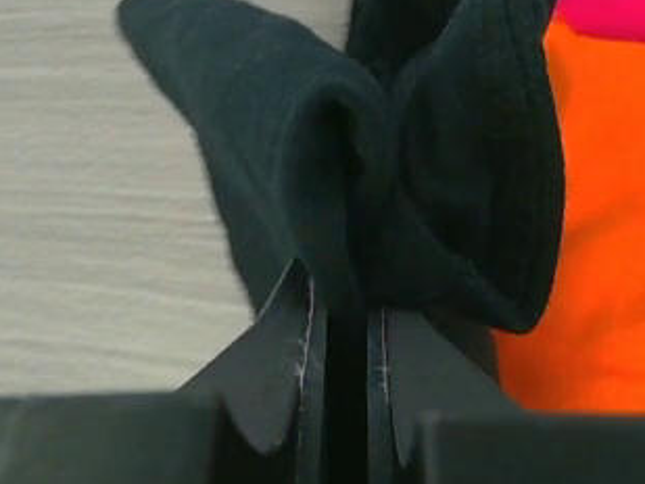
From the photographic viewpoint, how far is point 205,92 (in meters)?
0.153

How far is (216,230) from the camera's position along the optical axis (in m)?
0.459

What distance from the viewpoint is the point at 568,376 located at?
33.3 centimetres

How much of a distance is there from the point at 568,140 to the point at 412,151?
22.5cm

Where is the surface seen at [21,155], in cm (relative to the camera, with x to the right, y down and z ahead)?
(-18.1, -5.3, 50.1)

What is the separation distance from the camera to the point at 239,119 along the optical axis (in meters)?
0.136

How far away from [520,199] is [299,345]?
0.148 feet

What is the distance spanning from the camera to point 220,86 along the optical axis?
14.8cm

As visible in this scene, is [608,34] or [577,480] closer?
[577,480]

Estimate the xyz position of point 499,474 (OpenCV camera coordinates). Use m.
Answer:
(0.008, 0.010, 0.037)

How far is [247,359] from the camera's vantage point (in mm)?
95

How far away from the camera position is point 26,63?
0.507 m

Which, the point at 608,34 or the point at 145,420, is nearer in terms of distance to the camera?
the point at 145,420

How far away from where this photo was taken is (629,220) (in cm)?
32.4

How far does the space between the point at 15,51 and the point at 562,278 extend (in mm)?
365

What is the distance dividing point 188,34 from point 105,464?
0.145 meters

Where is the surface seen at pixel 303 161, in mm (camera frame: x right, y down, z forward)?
(-3, -11, 113)

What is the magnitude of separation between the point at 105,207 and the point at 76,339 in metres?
0.077

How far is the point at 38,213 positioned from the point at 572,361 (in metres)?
0.322

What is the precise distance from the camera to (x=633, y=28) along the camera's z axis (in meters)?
0.353

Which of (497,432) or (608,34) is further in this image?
(608,34)
